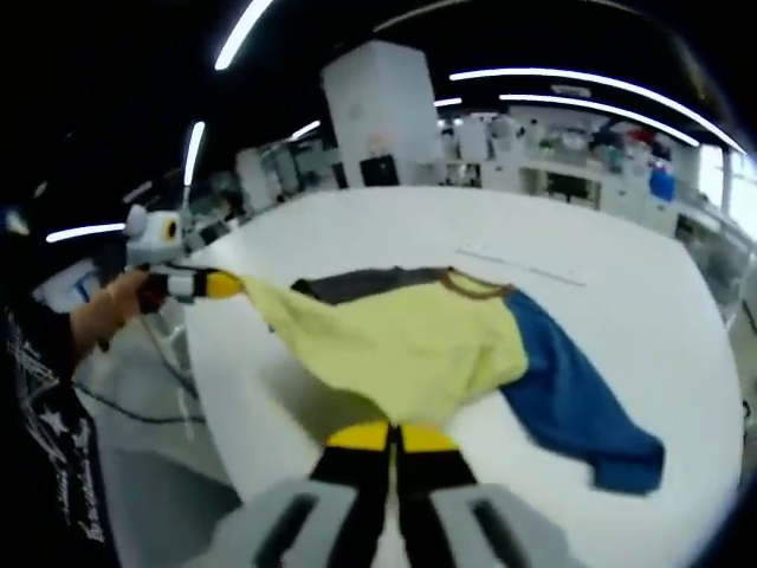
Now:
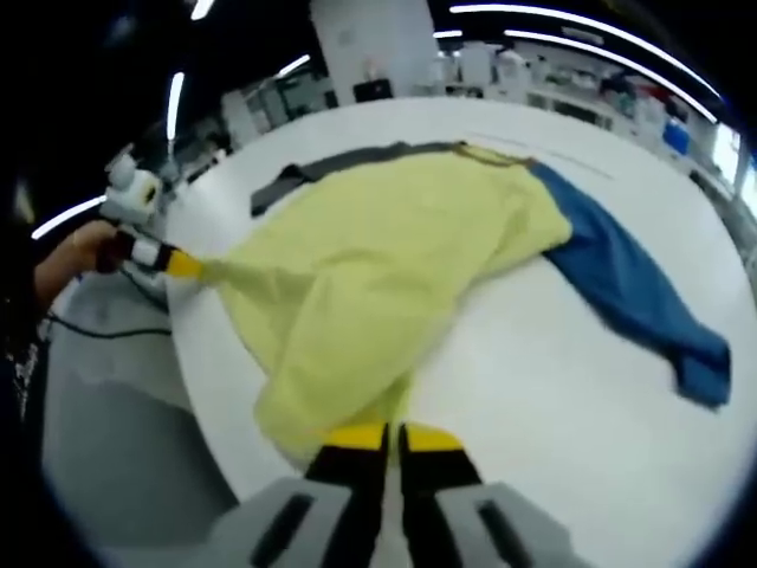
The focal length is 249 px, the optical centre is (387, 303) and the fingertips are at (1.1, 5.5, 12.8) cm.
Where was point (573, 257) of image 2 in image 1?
[523, 390]
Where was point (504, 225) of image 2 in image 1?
[473, 364]
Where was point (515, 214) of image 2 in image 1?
[483, 352]
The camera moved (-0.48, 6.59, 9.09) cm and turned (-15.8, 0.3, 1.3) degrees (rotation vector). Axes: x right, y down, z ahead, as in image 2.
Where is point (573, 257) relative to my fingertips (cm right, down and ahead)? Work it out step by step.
Match in image 1: (523, 390)
Lens distortion: too large to triangulate
Estimated depth ≈ 16.0 cm
Right of the camera ≈ 15.3 cm
Down from the camera ≈ -3.8 cm
From the fingertips = (right, down, depth) - fingertips = (15.3, -3.8, 16.0) - (1.1, 5.5, 12.8) = (14.2, -9.3, 3.2) cm
Between the fingers? no
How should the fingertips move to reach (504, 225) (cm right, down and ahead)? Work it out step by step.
Match in image 1: (473, 364)
Lens distortion: too large to triangulate
Estimated depth ≈ 18.9 cm
Right of the camera ≈ 10.0 cm
Down from the camera ≈ -6.7 cm
From the fingertips = (right, down, depth) - fingertips = (10.0, -6.7, 18.9) - (1.1, 5.5, 12.8) = (8.9, -12.2, 6.1) cm
Between the fingers? no
